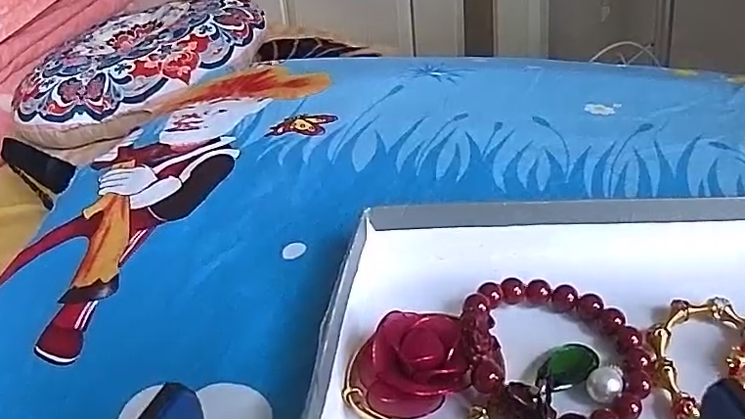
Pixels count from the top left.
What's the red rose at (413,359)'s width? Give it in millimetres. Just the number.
44
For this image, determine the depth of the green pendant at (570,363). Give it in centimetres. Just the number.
23
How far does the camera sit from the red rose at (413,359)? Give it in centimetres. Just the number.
21
